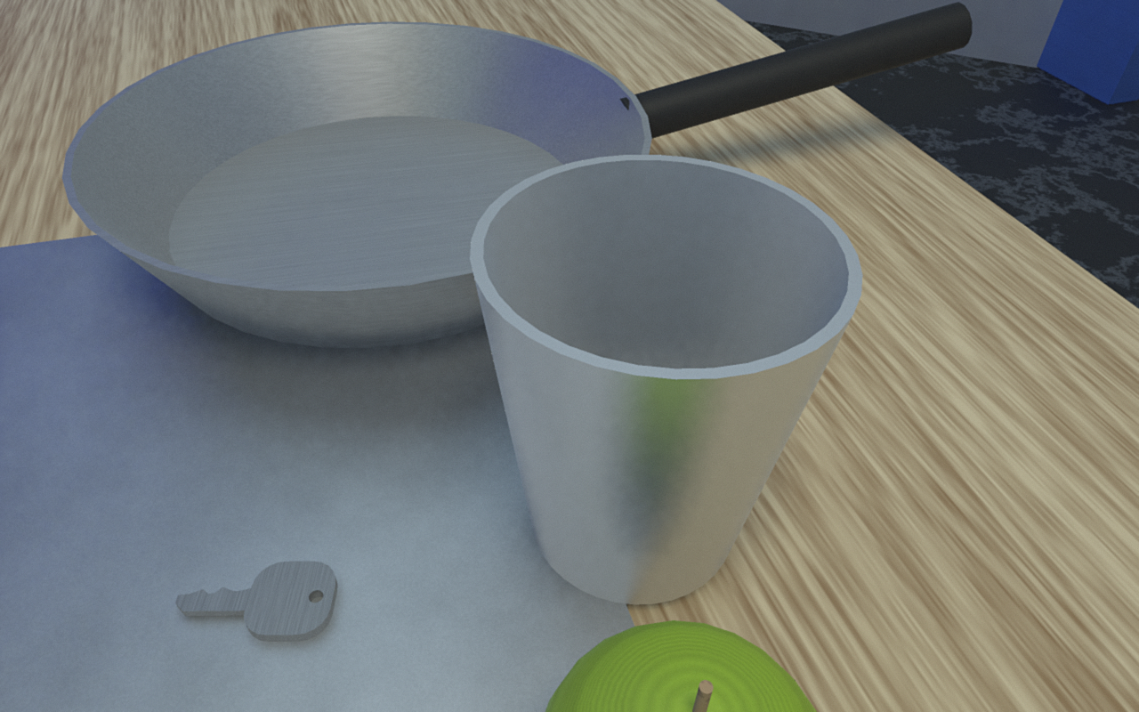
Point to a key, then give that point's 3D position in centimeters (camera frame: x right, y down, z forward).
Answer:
(274, 602), at (-8.1, 6.8, 22.8)

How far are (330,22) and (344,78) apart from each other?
0.159 meters

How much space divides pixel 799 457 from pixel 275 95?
12.65 inches

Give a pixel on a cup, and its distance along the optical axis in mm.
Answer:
(660, 296), 245 mm

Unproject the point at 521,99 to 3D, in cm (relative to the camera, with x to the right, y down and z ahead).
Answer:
(-2.5, -13.5, 43.4)

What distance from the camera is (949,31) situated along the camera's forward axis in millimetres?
393

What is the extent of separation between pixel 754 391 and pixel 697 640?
0.052 meters

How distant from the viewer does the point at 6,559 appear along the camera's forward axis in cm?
24.0

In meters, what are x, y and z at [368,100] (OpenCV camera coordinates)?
(-0.109, -0.138, 0.447)

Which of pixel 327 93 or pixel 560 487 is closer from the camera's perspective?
pixel 560 487

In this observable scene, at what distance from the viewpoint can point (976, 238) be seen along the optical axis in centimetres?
38.6

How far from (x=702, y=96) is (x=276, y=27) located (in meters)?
0.335

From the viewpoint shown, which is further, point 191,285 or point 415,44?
point 415,44

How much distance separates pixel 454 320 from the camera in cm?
30.8

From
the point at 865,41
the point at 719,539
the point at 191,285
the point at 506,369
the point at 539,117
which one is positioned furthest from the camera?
the point at 539,117

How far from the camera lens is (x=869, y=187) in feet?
1.377

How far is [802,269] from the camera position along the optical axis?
0.691ft

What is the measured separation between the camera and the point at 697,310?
9.59 inches

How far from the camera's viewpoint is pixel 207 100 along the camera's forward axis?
15.95 inches
